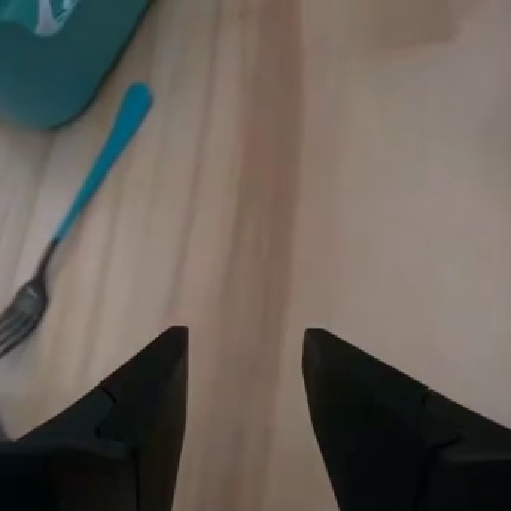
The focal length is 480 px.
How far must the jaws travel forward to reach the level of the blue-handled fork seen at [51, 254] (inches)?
Along where the gripper points, the separation between its tips and the blue-handled fork seen at [51, 254] is 5.3 in.

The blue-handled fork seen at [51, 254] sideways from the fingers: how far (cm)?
Relative to the jaws, the side-to-side position of the blue-handled fork seen at [51, 254] is 9.1 cm to the left.

